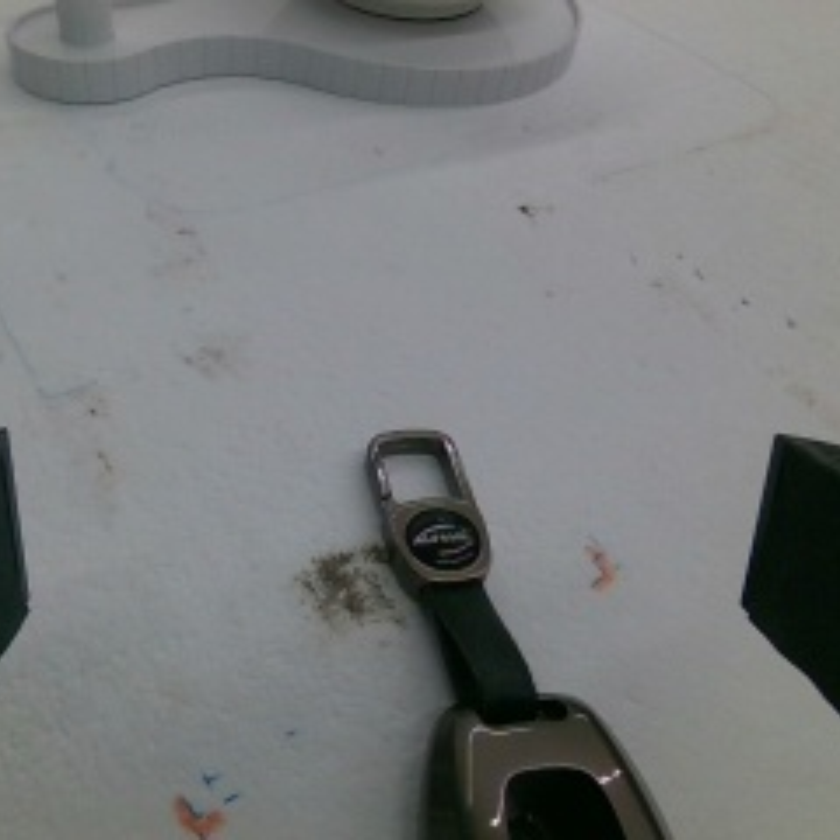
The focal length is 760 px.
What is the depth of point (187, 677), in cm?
14.4
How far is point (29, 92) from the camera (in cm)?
28.3
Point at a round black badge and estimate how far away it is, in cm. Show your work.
Pixel: (446, 540)
Edges: (407, 540), (481, 540)
Apparent size = 481 - 407 = 74 px
Real size ≈ 1.5 cm
Distance = focal length × real size / apparent size = 760 × 1.5 / 74 = 15.4 cm
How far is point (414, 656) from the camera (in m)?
0.150
